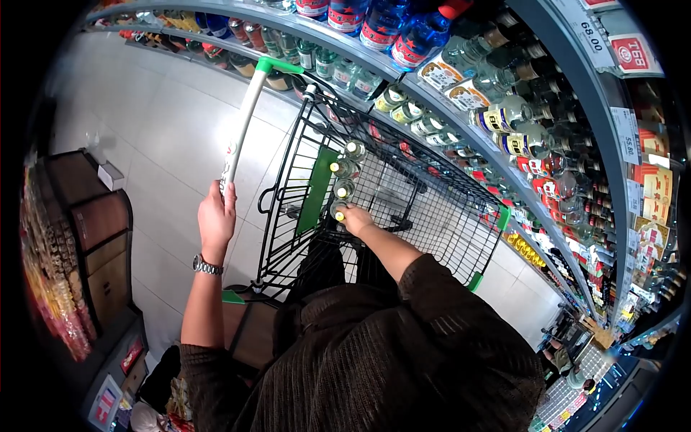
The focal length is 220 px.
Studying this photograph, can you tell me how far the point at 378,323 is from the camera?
0.30m

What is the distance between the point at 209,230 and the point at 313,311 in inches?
11.71

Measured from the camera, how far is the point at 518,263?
88.38 inches

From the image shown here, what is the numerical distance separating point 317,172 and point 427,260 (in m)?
0.40

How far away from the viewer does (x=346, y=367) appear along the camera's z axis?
0.23 meters

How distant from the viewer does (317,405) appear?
171 millimetres

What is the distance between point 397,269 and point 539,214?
62.3cm

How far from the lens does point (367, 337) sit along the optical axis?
0.902 feet

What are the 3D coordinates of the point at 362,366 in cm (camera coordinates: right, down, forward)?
(0.0, 17.8, 22.0)

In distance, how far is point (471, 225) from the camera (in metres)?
0.92

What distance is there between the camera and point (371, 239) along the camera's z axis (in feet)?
1.89

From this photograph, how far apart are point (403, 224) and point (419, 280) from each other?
69.8cm

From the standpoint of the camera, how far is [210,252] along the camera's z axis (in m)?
0.32

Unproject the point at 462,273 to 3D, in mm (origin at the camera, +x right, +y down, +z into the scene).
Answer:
(442, 249, 885)

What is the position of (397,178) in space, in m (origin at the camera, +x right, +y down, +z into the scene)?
(0.159, -0.179, 0.999)

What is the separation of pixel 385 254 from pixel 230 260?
1.80 meters

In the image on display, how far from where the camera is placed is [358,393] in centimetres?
18.1
